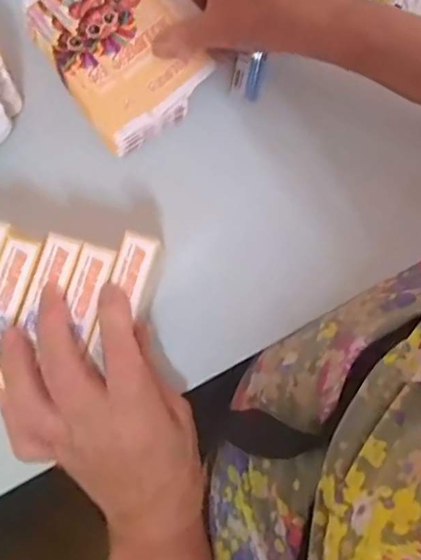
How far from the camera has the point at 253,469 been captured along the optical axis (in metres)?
0.319

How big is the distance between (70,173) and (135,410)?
186 mm

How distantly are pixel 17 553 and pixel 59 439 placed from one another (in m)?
0.513

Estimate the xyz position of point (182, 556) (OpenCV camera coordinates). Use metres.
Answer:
(-0.015, 0.150, 0.298)

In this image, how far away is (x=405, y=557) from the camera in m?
0.190

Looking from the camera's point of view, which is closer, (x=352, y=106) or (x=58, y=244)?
(x=58, y=244)

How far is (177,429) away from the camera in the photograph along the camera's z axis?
1.004ft

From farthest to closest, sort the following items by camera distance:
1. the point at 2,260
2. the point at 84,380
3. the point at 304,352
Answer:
the point at 304,352, the point at 2,260, the point at 84,380

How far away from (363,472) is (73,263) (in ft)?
0.608

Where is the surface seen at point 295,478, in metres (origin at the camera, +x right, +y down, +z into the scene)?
(0.047, 0.109, 0.297)

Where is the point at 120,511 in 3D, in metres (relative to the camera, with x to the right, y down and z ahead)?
(-0.051, 0.130, 0.308)

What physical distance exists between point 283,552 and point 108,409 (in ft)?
0.413

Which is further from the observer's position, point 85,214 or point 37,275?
point 85,214

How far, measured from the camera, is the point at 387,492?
215 millimetres

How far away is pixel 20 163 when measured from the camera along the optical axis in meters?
0.380

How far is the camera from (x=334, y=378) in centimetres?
30.5

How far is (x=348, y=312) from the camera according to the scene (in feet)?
1.110

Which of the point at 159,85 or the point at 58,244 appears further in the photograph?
the point at 159,85

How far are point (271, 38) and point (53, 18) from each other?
160 millimetres

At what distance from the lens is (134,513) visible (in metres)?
0.305

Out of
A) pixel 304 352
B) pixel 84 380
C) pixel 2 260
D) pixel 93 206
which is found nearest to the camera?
pixel 84 380

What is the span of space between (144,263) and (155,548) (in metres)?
0.156

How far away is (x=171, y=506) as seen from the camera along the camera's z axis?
30.1 centimetres
